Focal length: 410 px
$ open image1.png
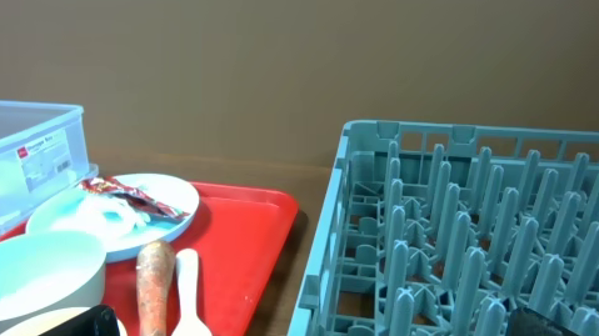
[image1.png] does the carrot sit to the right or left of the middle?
left

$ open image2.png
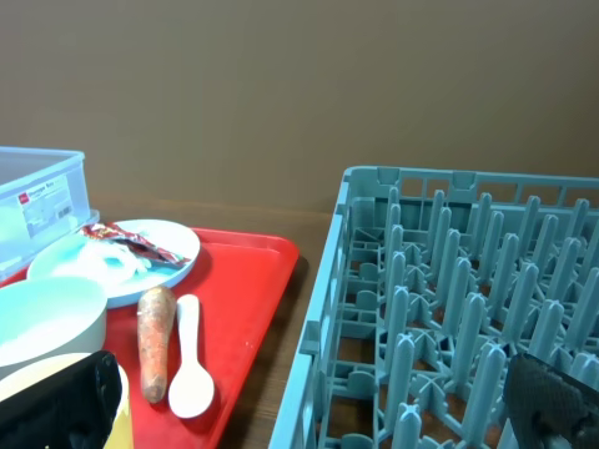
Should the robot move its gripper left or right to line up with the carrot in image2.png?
left

